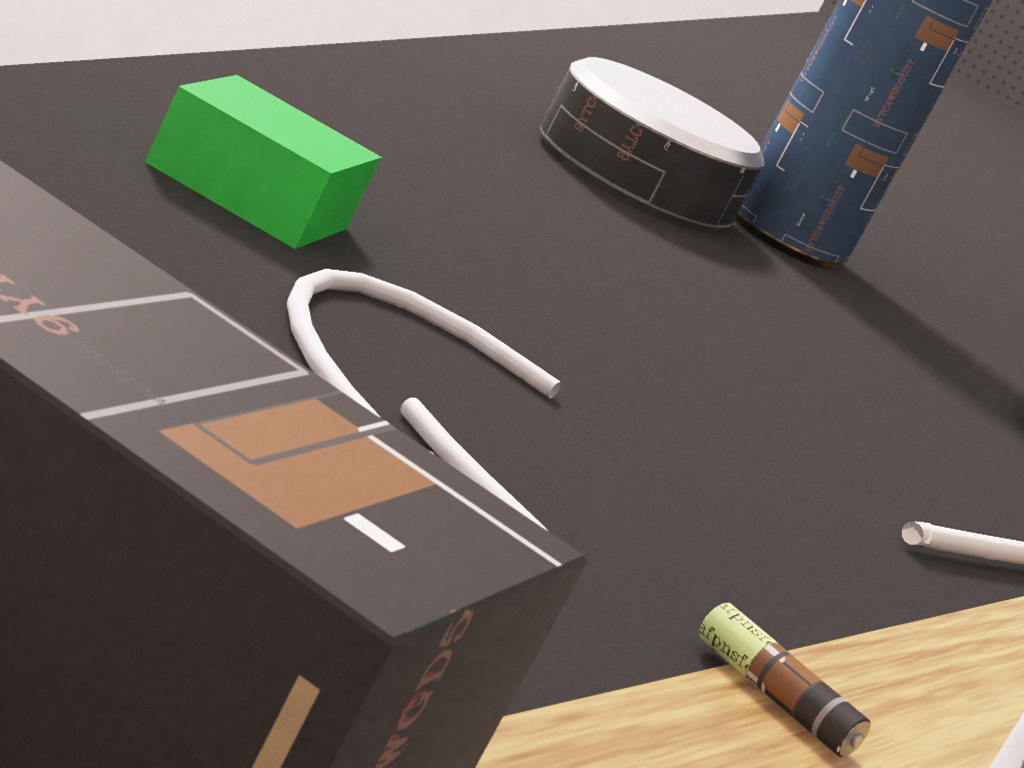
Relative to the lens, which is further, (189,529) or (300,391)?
(300,391)

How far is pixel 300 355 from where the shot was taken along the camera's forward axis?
59.5 cm

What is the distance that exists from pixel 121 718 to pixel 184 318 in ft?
0.24

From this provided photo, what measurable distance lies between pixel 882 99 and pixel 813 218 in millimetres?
54

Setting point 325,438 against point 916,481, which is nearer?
point 325,438

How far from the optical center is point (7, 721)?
13.01 inches

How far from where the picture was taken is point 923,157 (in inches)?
53.00

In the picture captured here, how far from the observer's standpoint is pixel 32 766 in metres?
0.33

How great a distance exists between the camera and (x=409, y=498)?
348 mm

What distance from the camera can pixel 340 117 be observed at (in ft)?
2.70

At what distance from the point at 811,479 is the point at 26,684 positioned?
403 millimetres

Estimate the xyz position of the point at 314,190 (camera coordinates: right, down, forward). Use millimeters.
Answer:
(-55, -54, 664)

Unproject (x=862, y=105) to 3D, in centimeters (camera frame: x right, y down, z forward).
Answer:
(13.7, -10.9, 93.2)

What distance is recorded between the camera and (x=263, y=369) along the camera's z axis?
0.37 m

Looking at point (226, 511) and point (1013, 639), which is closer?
point (226, 511)

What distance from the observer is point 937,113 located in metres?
1.54

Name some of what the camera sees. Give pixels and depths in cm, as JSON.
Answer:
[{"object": "block", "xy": [262, 159], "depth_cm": 66.7}]

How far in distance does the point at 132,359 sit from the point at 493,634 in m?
0.07
